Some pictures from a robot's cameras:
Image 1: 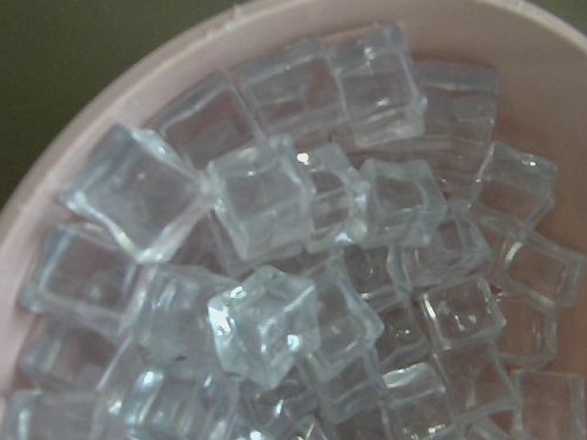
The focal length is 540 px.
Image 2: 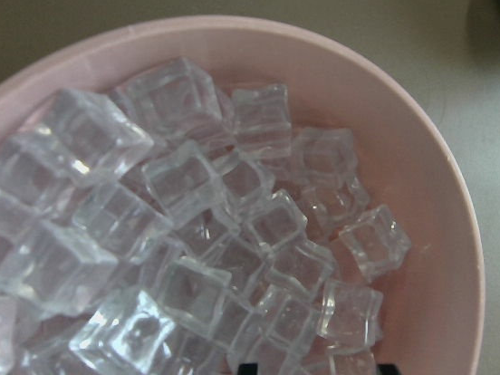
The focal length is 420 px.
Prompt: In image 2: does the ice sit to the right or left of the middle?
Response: right

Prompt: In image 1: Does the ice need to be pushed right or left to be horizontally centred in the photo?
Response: right

